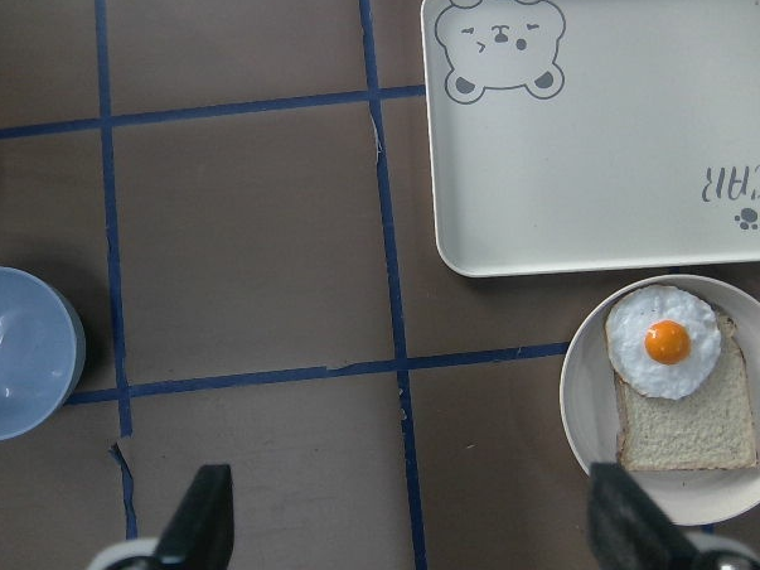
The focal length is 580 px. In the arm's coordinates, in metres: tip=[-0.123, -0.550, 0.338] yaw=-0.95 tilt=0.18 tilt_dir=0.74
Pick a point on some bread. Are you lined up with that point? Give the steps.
Bread: at (702, 430)
Where the gripper would land: (384, 364)
Offset right in the image ≈ 0.257 m
Offset up in the image ≈ -0.053 m
Image right, in the arm's axes = (cos(yaw), sin(yaw)) = (cos(-0.95), sin(-0.95)) = (0.582, -0.813)
Image up, in the arm's axes = (-sin(yaw), cos(yaw)) = (0.813, 0.582)
Move = offset right × image right + offset up × image up = 0.257 × (0.582, -0.813) + (-0.053) × (0.813, 0.582) = (0.106, -0.240) m
Goal = tip + move = (-0.123, -0.550) + (0.106, -0.240) = (-0.017, -0.790) m
Distance to move = √(0.106² + (-0.240)²) = 0.262 m
Lined up (within 0.02 m)? 0.262 ≥ 0.02, so no
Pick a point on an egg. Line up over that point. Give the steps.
Egg: at (663, 336)
Where the gripper would land: (384, 364)
Offset right in the image ≈ 0.220 m
Offset up in the image ≈ 0.024 m
Image right, in the arm's axes = (cos(yaw), sin(yaw)) = (cos(-0.95), sin(-0.95)) = (0.582, -0.813)
Image up, in the arm's axes = (-sin(yaw), cos(yaw)) = (0.813, 0.582)
Move = offset right × image right + offset up × image up = 0.220 × (0.582, -0.813) + 0.024 × (0.813, 0.582) = (0.148, -0.165) m
Goal = tip + move = (-0.123, -0.550) + (0.148, -0.165) = (0.025, -0.715) m
Distance to move = √(0.148² + (-0.165)²) = 0.222 m
Lined up before the move (within 0.02 m)? 0.222 ≥ 0.02, so no
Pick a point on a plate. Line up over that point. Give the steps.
Plate: at (693, 497)
Where the gripper would land: (384, 364)
Offset right in the image ≈ 0.251 m
Offset up in the image ≈ -0.108 m
Image right, in the arm's axes = (cos(yaw), sin(yaw)) = (cos(-0.95), sin(-0.95)) = (0.582, -0.813)
Image up, in the arm's axes = (-sin(yaw), cos(yaw)) = (0.813, 0.582)
Move = offset right × image right + offset up × image up = 0.251 × (0.582, -0.813) + (-0.108) × (0.813, 0.582) = (0.058, -0.267) m
Goal = tip + move = (-0.123, -0.550) + (0.058, -0.267) = (-0.065, -0.817) m
Distance to move = √(0.058² + (-0.267)²) = 0.273 m
Lined up before the move (within 0.02 m)? 0.273 ≥ 0.02, so no
